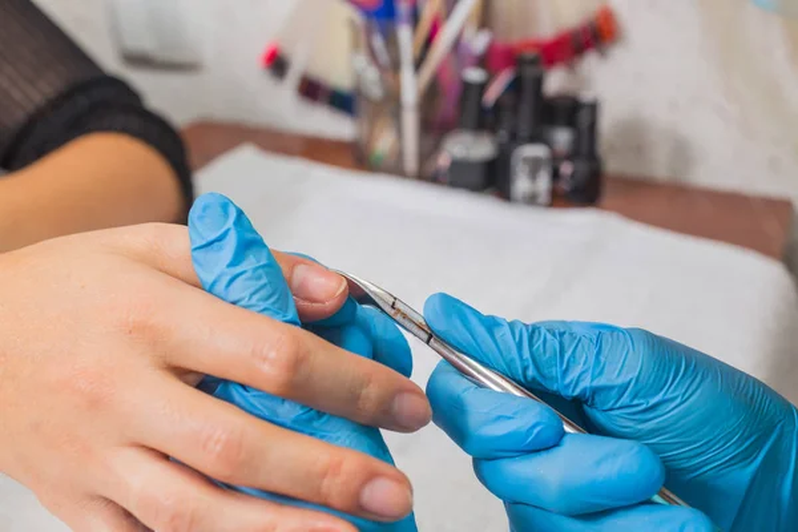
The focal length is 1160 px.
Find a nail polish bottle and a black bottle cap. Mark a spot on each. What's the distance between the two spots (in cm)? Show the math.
Nail polish bottle: at (531, 140), depth ≈ 53.1 cm
Black bottle cap: at (530, 96), depth ≈ 52.2 cm
Gap in the image plane ≈ 1.9 cm
Depth gap = 53.1 - 52.2 = 0.9 cm
Distance = √(gap in the image plane² + depth gap²) = √(1.9² + 0.9²) = 2.1 cm
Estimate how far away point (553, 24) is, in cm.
55.5
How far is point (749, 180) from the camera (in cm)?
55.8
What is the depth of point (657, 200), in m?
0.56
